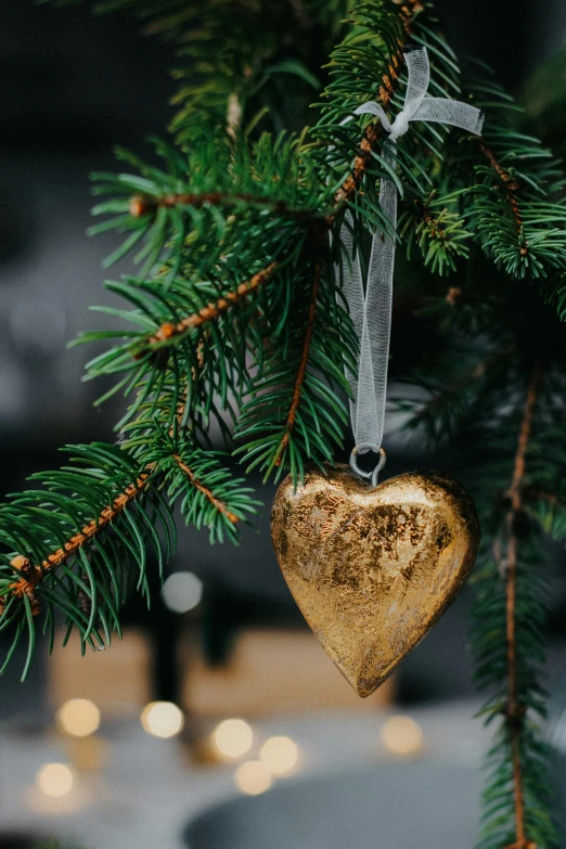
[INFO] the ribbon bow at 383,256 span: 131 millimetres
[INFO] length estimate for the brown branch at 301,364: 62 millimetres
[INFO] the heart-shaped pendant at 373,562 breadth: 64 millimetres
